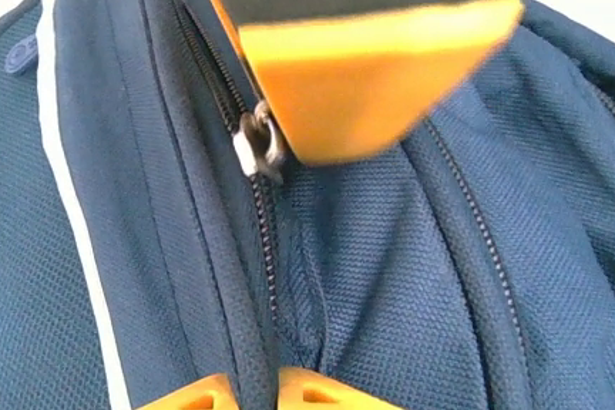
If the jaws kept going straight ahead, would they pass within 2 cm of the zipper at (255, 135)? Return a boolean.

False

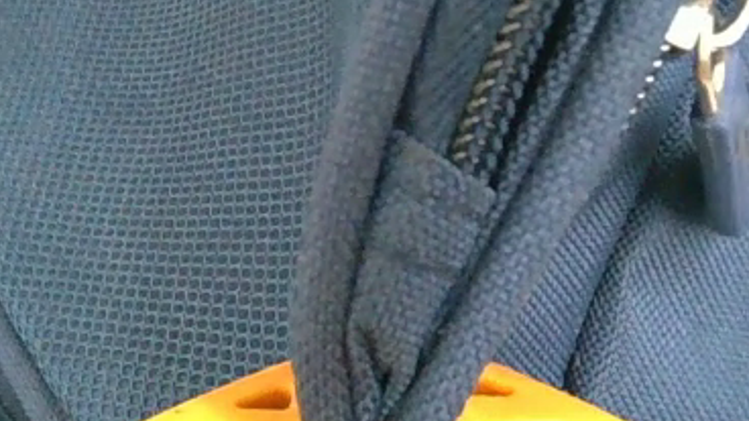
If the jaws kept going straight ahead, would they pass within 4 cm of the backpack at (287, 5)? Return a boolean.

True

